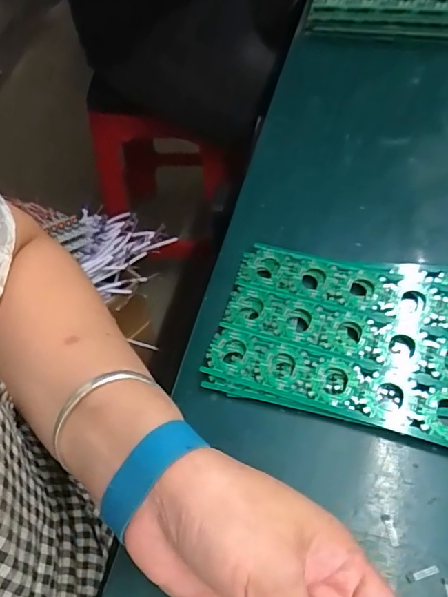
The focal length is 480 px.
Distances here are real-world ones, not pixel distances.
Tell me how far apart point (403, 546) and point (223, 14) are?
73.0 centimetres

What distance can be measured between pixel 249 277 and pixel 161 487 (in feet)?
0.708

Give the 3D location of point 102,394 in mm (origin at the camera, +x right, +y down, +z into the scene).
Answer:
(-60, 48, 226)

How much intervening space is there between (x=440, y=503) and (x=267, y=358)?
13.3 cm

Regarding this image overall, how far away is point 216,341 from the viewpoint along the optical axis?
1.112ft

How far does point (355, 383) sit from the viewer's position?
321mm

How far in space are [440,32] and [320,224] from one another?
28.6 centimetres

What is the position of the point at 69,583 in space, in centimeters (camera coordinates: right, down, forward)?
(-9.2, 17.1, 25.3)

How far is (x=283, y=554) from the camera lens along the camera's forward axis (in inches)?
6.67

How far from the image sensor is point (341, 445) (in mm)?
301

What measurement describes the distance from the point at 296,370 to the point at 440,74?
0.406 m

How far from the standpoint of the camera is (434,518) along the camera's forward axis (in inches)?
10.74

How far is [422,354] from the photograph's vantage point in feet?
1.103

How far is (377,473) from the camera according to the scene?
28.8 centimetres

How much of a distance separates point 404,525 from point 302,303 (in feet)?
0.526

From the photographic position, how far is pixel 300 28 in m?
0.648

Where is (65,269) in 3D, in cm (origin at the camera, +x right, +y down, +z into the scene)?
(-10.2, -1.6, 30.7)

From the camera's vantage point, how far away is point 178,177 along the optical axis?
154.8 cm
